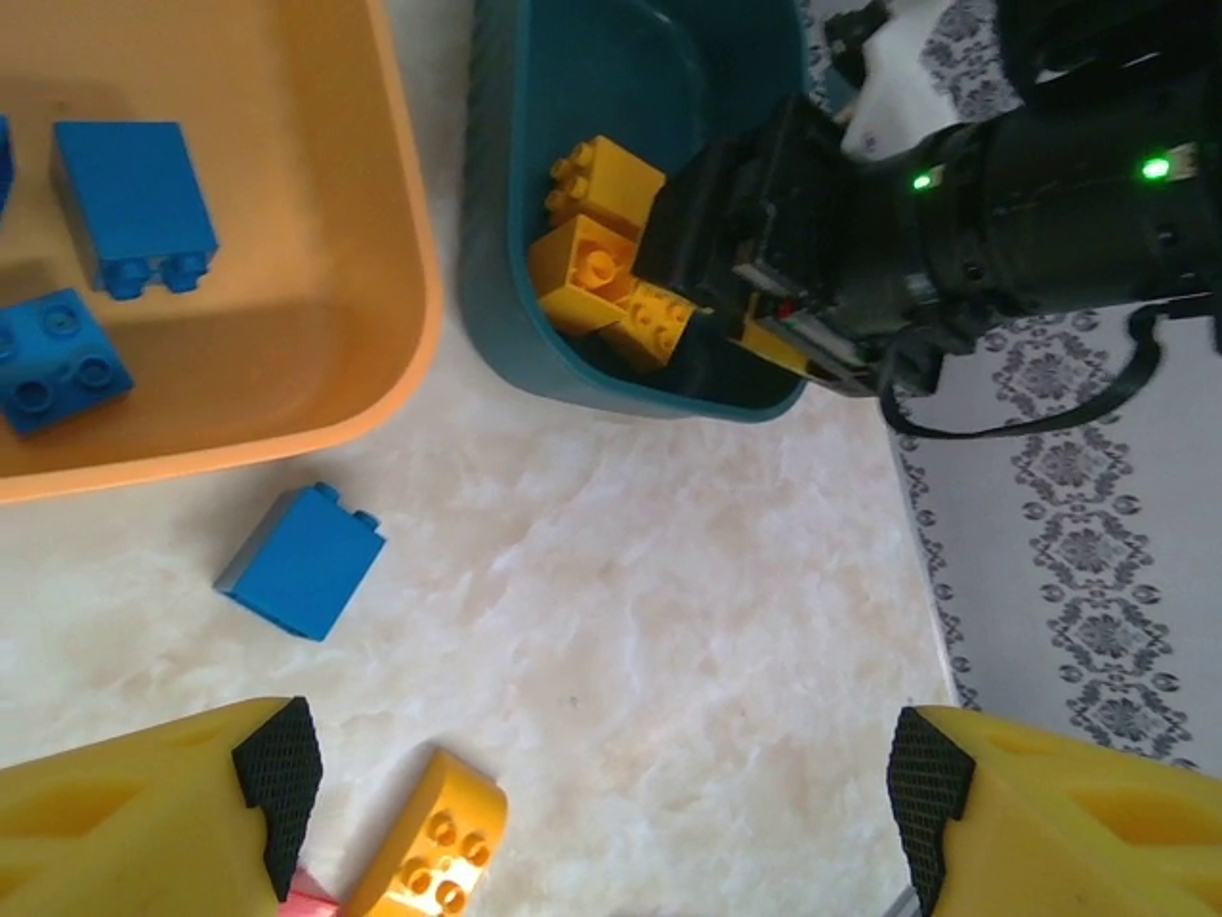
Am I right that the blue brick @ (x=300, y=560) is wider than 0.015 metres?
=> Yes.
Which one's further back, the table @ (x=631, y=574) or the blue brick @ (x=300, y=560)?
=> Farther: the table
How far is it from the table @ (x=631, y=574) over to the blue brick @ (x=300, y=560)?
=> About 6.3 inches, straight-line.
